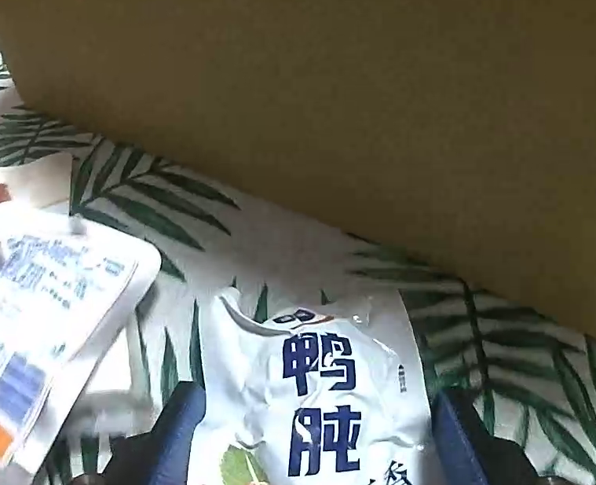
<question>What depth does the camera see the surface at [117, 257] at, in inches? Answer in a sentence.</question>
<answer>Seen from the camera, the surface at [117, 257] lies at a depth of 5.4in.</answer>
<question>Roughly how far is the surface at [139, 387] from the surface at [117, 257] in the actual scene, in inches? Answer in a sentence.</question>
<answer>Going straight from the surface at [139, 387] to the surface at [117, 257] covers 1.5in.</answer>
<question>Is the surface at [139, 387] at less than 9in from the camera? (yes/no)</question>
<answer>Yes.</answer>
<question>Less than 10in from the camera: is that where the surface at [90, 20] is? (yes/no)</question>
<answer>Yes.</answer>
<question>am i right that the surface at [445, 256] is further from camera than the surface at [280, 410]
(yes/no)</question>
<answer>Yes.</answer>
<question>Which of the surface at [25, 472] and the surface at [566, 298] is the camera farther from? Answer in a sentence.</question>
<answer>Of the surface at [25, 472] and the surface at [566, 298], the more remote from the camera is the surface at [566, 298].</answer>
